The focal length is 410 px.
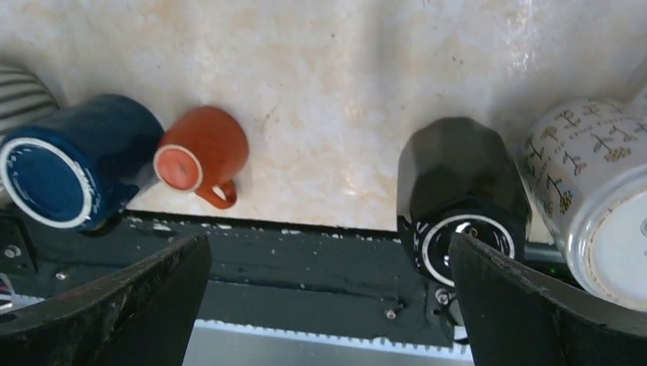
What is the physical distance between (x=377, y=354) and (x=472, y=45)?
298 mm

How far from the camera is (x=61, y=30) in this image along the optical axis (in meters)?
0.33

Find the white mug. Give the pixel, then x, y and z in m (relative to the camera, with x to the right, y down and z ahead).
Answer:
(635, 208), at (0.142, 0.012, 0.176)

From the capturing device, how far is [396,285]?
1.182 feet

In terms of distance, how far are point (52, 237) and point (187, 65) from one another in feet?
0.83

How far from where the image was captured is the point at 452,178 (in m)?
0.21

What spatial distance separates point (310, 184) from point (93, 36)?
210 millimetres

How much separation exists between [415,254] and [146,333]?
0.15m

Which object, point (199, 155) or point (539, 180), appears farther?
point (199, 155)

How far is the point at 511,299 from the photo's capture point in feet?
0.31

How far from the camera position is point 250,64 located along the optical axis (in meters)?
0.31

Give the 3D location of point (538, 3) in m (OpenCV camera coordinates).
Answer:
(0.137, -0.115, 0.250)

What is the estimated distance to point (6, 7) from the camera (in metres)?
0.33

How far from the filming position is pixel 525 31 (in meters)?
0.26

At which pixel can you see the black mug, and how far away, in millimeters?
[462, 192], 205 millimeters

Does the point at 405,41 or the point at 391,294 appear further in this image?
the point at 391,294

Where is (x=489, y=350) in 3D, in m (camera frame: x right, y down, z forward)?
(0.046, 0.046, 0.108)

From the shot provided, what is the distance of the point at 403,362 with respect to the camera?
396mm

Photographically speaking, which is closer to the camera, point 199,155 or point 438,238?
point 438,238
